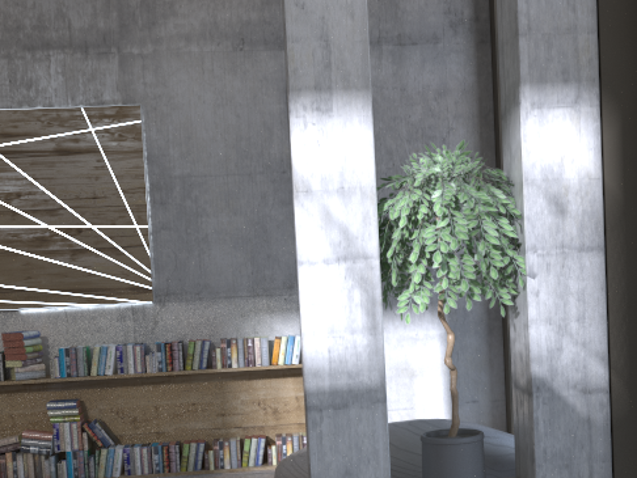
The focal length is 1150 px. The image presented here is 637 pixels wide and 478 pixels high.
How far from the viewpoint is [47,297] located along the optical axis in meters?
8.98

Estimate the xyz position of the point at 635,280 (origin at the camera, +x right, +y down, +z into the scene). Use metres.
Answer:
(1.61, 0.21, 5.75)

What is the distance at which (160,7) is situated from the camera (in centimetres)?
908

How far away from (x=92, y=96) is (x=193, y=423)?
2.64 metres

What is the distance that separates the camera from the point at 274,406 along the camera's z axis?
9076mm

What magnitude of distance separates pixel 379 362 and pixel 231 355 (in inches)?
131

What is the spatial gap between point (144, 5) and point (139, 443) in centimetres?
337

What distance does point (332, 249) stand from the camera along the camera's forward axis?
18.7 ft

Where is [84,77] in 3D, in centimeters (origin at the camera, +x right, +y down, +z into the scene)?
(-177, -121, 905)

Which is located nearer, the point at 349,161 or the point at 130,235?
the point at 349,161

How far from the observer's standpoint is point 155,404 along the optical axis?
904cm

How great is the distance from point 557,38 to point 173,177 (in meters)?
4.08

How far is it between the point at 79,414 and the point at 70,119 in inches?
88.4

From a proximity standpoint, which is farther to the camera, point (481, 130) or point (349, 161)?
point (481, 130)

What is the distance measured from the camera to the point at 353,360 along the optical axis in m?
5.70

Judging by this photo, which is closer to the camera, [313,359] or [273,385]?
[313,359]

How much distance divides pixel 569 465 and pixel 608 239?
3.85 feet

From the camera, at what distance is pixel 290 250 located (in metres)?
9.10

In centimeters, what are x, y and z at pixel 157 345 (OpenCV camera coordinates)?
(-121, 81, 877)

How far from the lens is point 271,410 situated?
9071 millimetres

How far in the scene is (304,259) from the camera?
5.70 m
